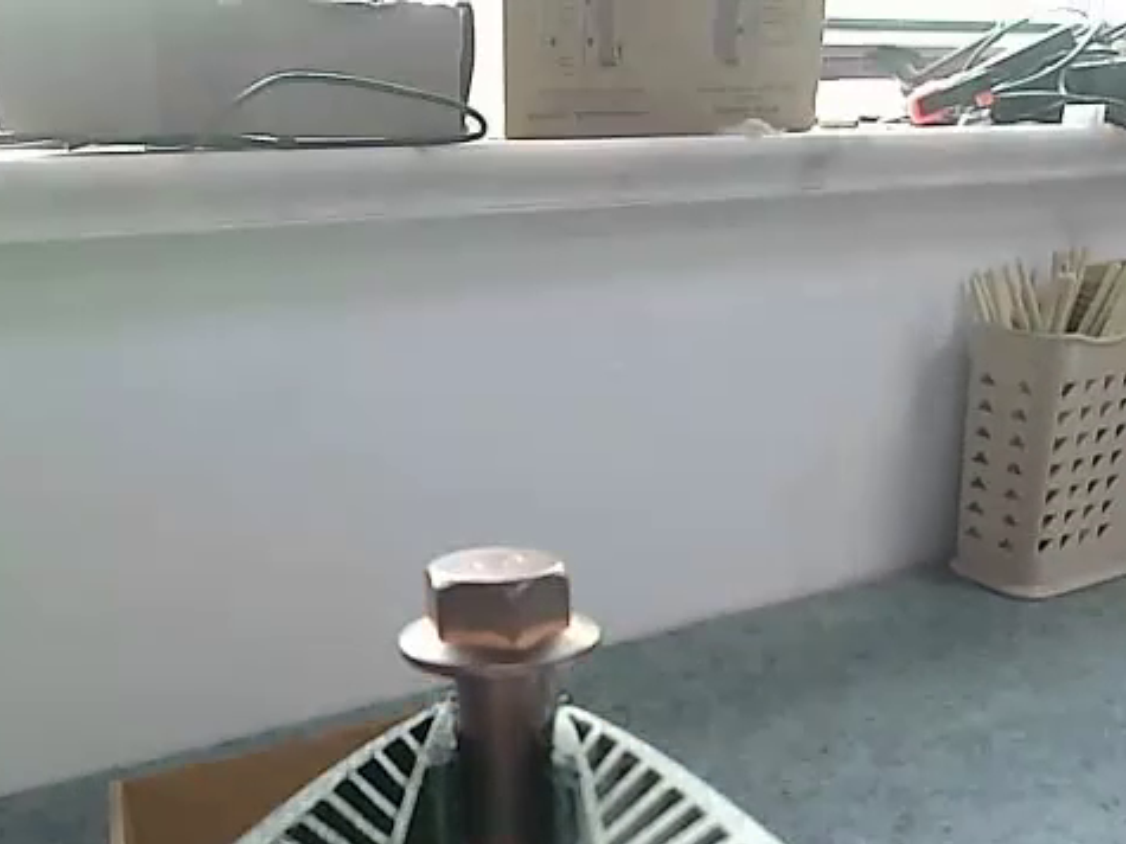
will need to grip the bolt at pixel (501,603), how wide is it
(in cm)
1.6 cm
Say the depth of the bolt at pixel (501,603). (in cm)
11.4 cm
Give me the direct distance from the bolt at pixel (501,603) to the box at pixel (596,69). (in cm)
48.2 cm
